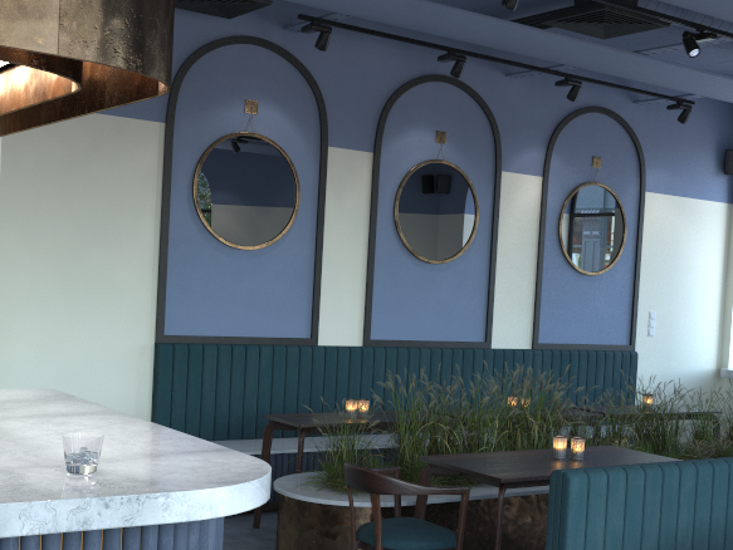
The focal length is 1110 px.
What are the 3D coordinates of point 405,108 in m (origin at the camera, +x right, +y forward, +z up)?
(0.32, 9.03, 1.33)

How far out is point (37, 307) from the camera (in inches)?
295

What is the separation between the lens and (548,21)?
7.40m

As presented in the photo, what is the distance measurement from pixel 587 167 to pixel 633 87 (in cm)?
96

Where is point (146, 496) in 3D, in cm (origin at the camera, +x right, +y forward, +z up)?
(-55, 282, -56)

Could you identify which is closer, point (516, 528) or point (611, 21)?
point (516, 528)

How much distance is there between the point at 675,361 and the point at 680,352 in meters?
0.11

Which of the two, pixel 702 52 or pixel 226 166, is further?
pixel 702 52

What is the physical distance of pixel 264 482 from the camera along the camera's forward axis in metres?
3.14

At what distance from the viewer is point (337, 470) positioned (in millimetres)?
6450

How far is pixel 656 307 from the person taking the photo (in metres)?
10.7

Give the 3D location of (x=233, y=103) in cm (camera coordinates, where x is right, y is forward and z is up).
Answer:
(-95, 822, 123)

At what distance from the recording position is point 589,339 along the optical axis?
1020cm

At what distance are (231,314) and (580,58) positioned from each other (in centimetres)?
317

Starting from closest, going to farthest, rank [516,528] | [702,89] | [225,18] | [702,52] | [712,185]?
[516,528]
[225,18]
[702,89]
[702,52]
[712,185]

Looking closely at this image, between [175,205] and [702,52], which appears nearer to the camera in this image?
[175,205]

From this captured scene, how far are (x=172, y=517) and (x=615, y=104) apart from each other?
27.0 feet

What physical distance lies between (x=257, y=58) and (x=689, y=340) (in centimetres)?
531

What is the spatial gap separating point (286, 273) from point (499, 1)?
8.83ft

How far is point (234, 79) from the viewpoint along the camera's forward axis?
8.22 metres

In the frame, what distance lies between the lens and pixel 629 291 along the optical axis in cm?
1047

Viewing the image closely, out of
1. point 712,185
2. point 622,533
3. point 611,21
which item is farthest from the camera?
point 712,185

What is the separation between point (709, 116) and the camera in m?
11.0
